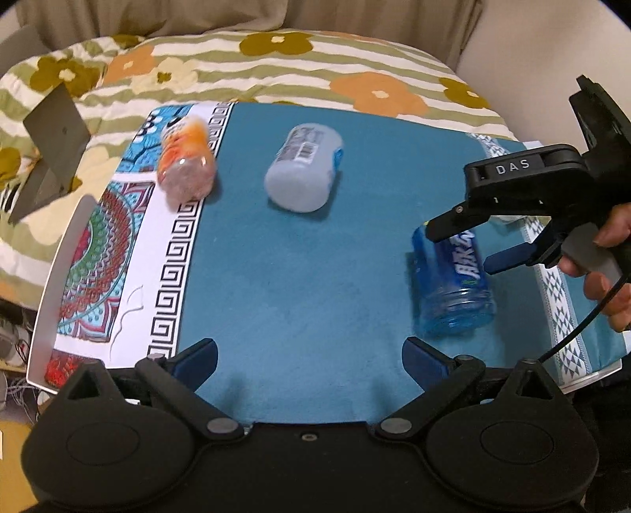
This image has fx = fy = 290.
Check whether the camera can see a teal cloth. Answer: Yes
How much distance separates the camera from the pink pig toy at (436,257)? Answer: No pink pig toy visible
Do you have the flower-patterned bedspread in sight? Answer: Yes
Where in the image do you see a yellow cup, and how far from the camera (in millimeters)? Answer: Not found
